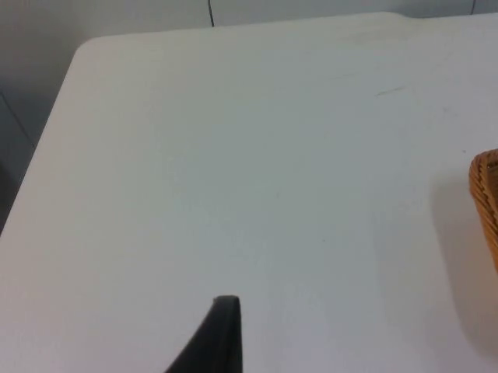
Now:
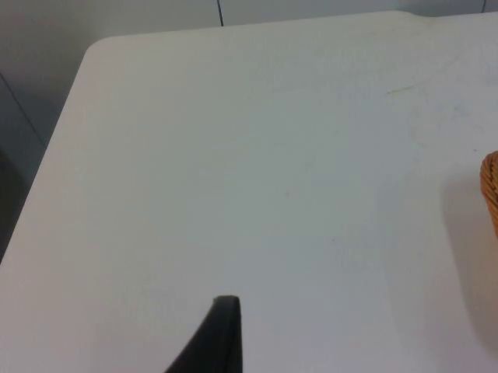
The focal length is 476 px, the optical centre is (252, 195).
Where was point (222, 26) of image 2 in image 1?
[214, 26]
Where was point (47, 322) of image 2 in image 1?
[35, 325]
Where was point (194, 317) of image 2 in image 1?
[184, 319]
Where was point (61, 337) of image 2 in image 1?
[50, 340]
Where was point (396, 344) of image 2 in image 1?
[386, 345]
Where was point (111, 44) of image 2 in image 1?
[101, 44]
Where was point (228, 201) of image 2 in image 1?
[218, 202]
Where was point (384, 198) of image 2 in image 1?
[375, 199]
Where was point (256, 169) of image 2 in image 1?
[247, 170]
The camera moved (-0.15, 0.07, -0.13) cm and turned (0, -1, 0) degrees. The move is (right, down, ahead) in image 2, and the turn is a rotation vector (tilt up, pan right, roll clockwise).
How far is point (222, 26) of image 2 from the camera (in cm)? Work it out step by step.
Match in image 1: (214, 26)
Lens distortion: small
Corrected for the turn = (214, 26) rotated by (0, 1, 0) degrees = (222, 26)
Shift in x = 222 − 222 = 0 px, too small to triangulate
Depth by eye ≈ 77.2 cm
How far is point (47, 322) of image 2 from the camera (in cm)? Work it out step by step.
Match in image 1: (35, 325)
Lens distortion: small
Corrected for the turn = (35, 325) rotated by (0, 1, 0) degrees = (45, 324)
Shift in x = 45 − 47 = -2 px, too small to triangulate
Depth by eye ≈ 43.8 cm
